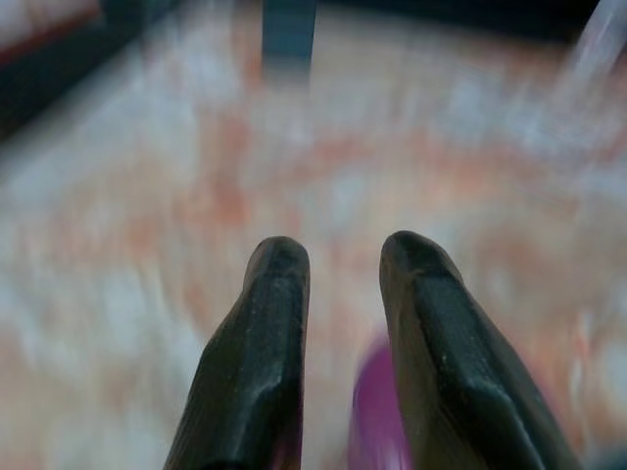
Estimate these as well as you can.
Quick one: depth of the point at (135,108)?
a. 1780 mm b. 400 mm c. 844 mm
b
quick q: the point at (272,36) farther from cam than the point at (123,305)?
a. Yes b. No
a
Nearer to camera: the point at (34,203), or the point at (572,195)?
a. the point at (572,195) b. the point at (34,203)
b
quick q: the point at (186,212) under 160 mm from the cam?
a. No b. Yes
a
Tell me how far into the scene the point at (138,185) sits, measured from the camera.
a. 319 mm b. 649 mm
a
